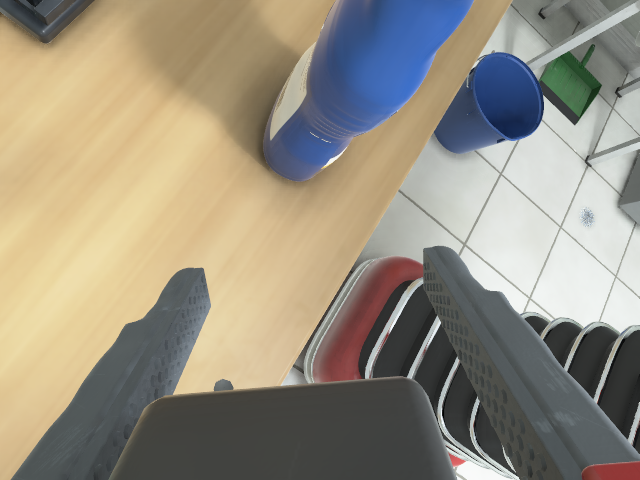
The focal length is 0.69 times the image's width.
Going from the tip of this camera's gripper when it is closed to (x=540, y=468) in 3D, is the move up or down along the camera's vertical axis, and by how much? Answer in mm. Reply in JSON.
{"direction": "down", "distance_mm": 26}

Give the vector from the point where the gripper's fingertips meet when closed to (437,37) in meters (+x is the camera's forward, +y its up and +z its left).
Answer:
(0.064, 0.119, -0.063)

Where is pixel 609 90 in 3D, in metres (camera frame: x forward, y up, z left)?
(1.957, 0.656, -1.270)

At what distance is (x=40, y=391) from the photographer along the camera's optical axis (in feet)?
1.058

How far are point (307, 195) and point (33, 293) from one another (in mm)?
233

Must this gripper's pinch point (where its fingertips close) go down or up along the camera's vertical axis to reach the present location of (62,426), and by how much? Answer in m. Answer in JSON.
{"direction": "down", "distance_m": 0.024}

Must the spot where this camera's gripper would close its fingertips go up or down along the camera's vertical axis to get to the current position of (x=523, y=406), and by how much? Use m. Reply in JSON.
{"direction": "down", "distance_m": 0.018}

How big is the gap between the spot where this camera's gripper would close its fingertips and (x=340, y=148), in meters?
0.196

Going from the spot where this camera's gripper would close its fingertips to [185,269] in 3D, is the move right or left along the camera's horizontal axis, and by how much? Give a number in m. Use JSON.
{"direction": "left", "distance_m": 0.047}

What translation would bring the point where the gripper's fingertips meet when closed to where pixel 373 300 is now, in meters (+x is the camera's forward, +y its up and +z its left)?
(0.993, -0.143, -0.141)

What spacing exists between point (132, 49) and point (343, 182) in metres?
0.218

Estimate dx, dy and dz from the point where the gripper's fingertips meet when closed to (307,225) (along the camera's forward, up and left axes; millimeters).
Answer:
(246, 28, 10)

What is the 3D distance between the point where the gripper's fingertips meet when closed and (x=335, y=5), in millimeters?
194

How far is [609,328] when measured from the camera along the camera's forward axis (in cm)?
87.9

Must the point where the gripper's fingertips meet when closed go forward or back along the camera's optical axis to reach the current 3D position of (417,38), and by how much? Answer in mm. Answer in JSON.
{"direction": "forward", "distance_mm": 61}

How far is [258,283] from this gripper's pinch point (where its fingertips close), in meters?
0.229

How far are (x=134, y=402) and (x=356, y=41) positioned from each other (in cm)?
20.9

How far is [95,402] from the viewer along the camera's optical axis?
0.321 ft

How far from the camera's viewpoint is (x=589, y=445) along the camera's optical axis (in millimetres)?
76

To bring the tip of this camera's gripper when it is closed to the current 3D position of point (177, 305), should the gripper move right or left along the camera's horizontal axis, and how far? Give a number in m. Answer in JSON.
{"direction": "left", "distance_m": 0.042}
